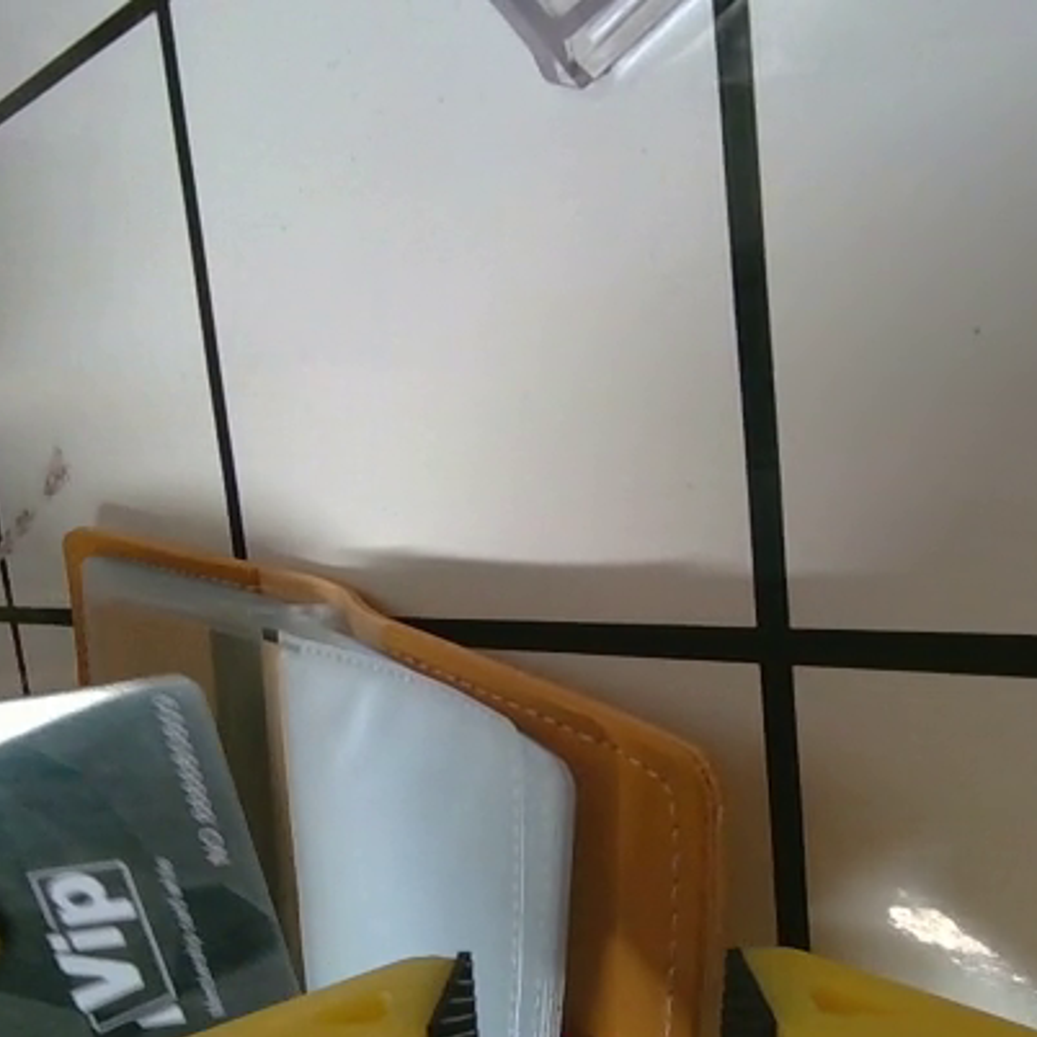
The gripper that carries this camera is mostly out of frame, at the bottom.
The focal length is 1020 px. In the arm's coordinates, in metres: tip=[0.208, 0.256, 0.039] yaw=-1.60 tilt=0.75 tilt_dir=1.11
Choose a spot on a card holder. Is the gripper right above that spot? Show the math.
Card holder: at (643, 852)
Spot straight below the gripper: (766, 896)
Error right in the picture ≈ -0.012 m
Error up in the picture ≈ 0.005 m
Picture right, in the arm's axes = (cos(yaw), sin(yaw)) = (cos(-1.60), sin(-1.60)) = (-0.029, -1.000)
Picture up, in the arm's axes = (-sin(yaw), cos(yaw)) = (1.000, -0.029)
Move = error right · picture right + error up · picture up = -0.012 · (-0.029, -1.000) + 0.005 · (1.000, -0.029) = (0.005, 0.012) m
Target = tip + move = (0.208, 0.256) + (0.005, 0.012) = (0.213, 0.268) m
Distance to move = √(0.005² + 0.012²) = 0.013 m
Lined up (within 0.02 m)? 0.013 < 0.02, so yes
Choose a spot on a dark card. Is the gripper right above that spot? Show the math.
Dark card: at (88, 878)
Spot straight below the gripper: (766, 896)
Error right in the picture ≈ -0.088 m
Error up in the picture ≈ -0.009 m
Picture right, in the arm's axes = (cos(yaw), sin(yaw)) = (cos(-1.60), sin(-1.60)) = (-0.029, -1.000)
Picture up, in the arm's axes = (-sin(yaw), cos(yaw)) = (1.000, -0.029)
Move = error right · picture right + error up · picture up = -0.088 · (-0.029, -1.000) + (-0.009) · (1.000, -0.029) = (-0.006, 0.088) m
Target = tip + move = (0.208, 0.256) + (-0.006, 0.088) = (0.202, 0.344) m
Distance to move = √((-0.006)² + 0.088²) = 0.088 m
Lined up (within 0.02 m)? 0.088 ≥ 0.02, so no
